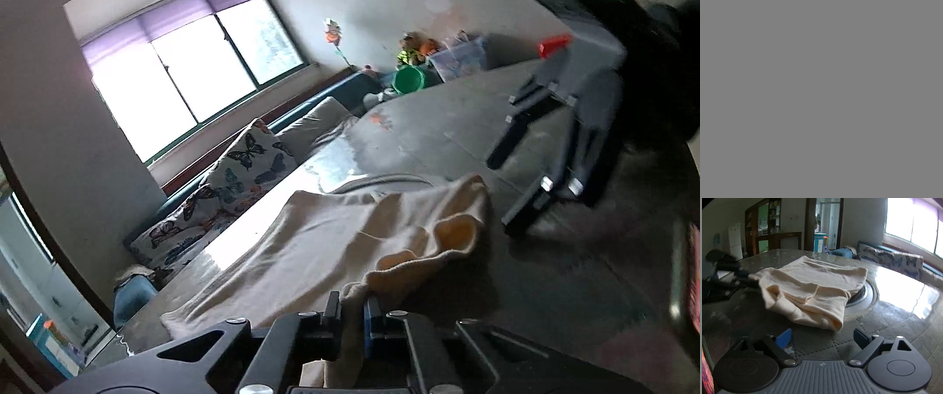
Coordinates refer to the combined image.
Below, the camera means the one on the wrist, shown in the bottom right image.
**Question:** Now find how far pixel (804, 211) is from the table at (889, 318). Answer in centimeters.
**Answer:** approx 265.8 centimeters

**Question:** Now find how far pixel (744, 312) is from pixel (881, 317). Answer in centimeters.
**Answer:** approx 27.8 centimeters

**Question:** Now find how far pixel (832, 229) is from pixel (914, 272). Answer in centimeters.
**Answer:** approx 359.9 centimeters

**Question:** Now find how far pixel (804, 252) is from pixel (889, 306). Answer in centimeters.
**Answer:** approx 58.4 centimeters

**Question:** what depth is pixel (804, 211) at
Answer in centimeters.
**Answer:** I'd say 181.4 centimeters.

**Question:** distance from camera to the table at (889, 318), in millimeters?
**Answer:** Its depth is about 200 millimeters.

